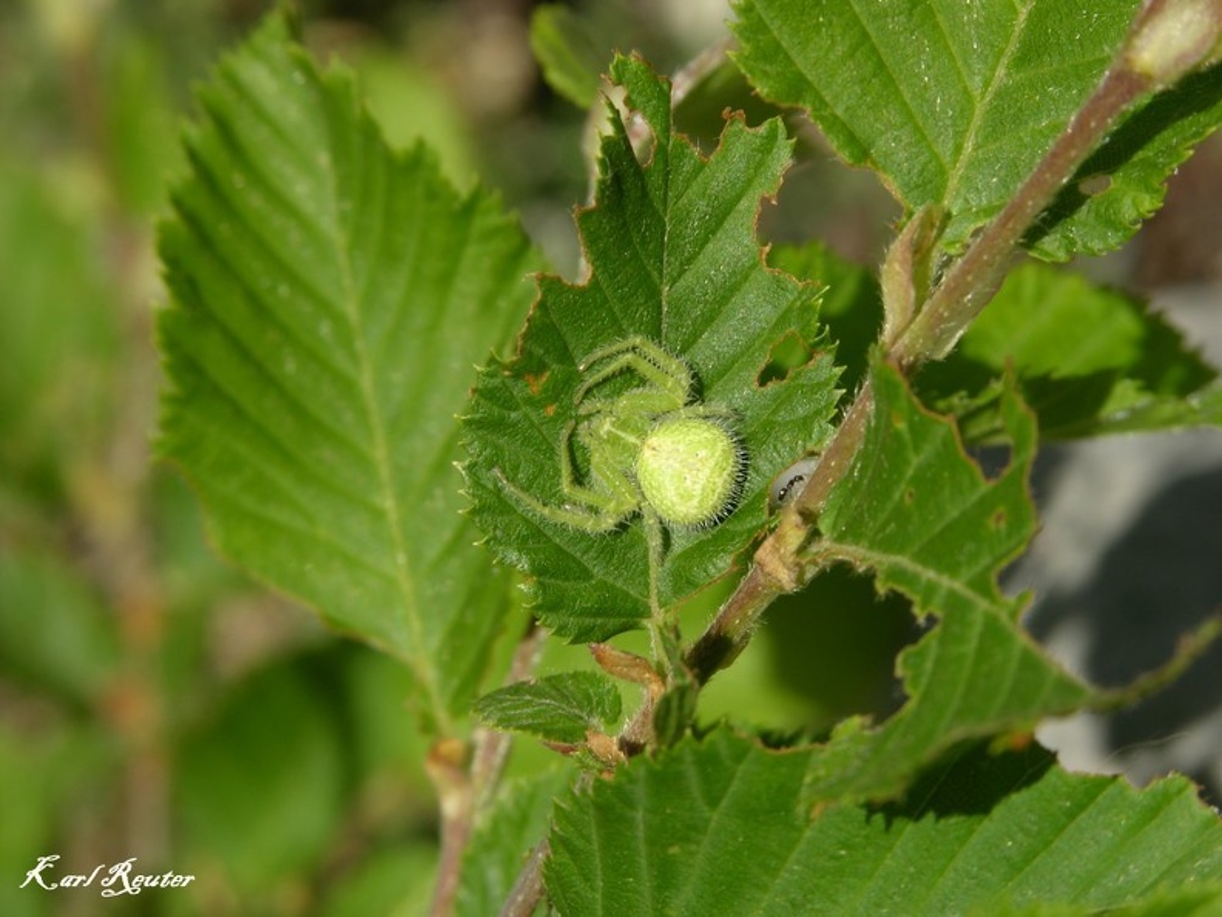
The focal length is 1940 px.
> How wide should I open the fingers to get around the green leaf seen at (x=338, y=357)? (Unit: centimetres) No need to be exact. Digits only.
2
> Work out how long the green leaf seen at (x=338, y=357) is. (Unit: centimetres) No need to be exact. Digits only.
4
> Measure the green leaf seen at (x=338, y=357) to the green spider seen at (x=644, y=448), straight line. (Unit: centimetres) No need to be exact. Digits only.
3
> When you look at this photo, can you tell me which of the two, the green spider or the green leaf seen at (x=338, y=357), is positioned farther away from the camera that took it?
green leaf
